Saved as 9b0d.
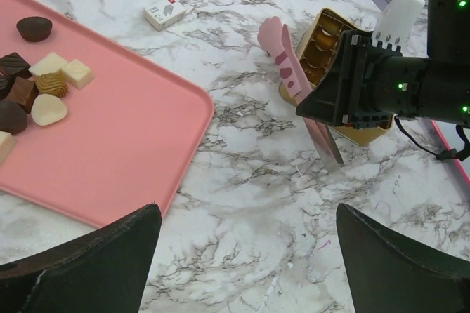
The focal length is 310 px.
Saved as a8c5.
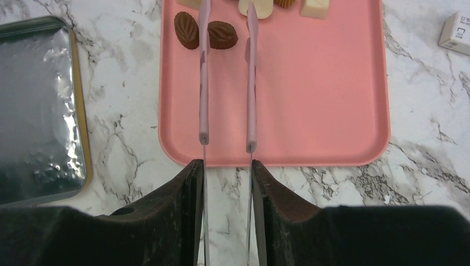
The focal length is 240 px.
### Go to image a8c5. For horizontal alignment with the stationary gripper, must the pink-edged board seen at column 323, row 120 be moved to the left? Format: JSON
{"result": true}

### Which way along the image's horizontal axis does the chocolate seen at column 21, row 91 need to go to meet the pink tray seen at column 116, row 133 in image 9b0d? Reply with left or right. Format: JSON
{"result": "right"}

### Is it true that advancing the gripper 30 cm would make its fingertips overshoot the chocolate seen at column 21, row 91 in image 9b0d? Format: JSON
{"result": true}

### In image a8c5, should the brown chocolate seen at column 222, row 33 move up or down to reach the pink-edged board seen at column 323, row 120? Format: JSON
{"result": "down"}

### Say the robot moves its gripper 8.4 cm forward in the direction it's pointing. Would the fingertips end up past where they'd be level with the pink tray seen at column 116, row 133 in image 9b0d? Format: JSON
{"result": false}

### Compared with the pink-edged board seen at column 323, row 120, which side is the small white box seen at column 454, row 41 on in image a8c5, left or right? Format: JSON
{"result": "right"}

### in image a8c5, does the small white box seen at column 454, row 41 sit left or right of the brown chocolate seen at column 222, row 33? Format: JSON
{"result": "right"}

